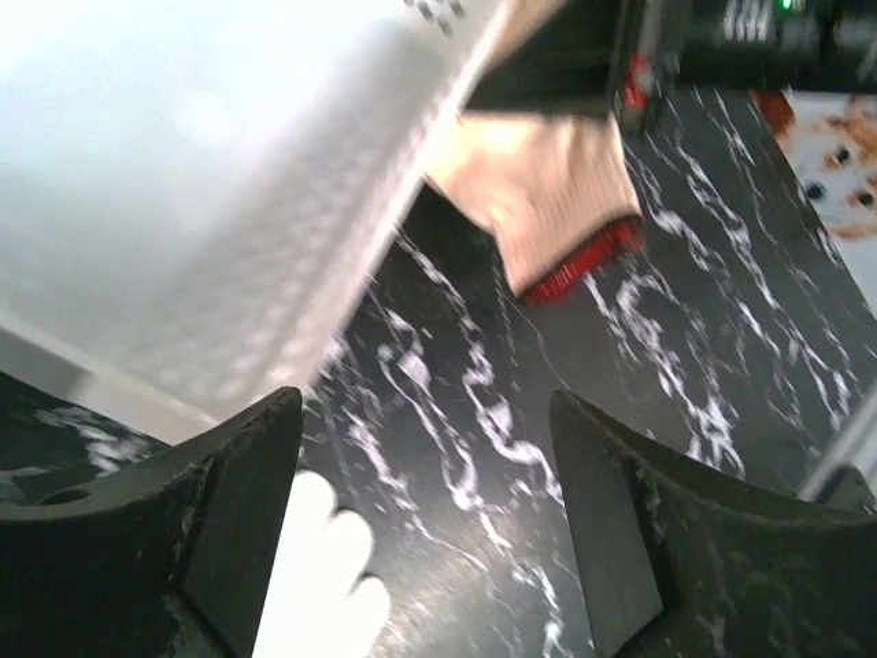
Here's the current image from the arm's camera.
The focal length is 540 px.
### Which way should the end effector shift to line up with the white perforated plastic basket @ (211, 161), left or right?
left

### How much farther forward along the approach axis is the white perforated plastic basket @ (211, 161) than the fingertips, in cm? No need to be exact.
about 17 centimetres

